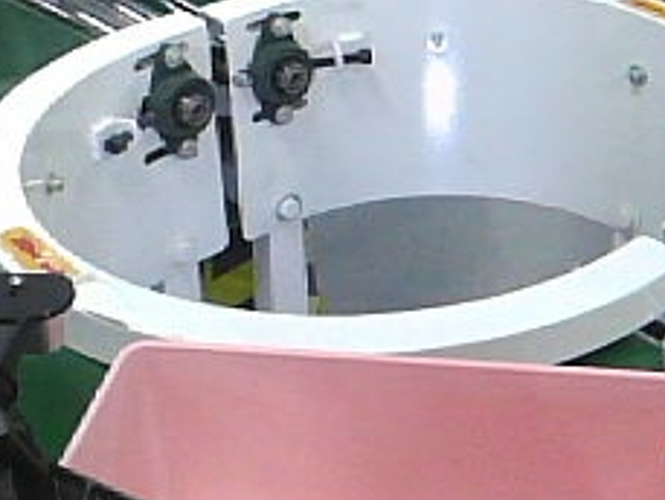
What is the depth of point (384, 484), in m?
0.735
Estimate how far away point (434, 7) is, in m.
1.350
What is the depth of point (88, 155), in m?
1.161
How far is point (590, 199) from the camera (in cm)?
138.9
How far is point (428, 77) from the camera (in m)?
1.387
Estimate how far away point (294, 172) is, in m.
1.378
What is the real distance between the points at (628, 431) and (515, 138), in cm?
71.5
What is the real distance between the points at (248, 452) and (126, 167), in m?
0.532
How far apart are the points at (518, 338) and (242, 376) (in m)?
0.189
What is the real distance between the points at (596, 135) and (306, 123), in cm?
27.7
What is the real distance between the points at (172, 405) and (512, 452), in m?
0.175
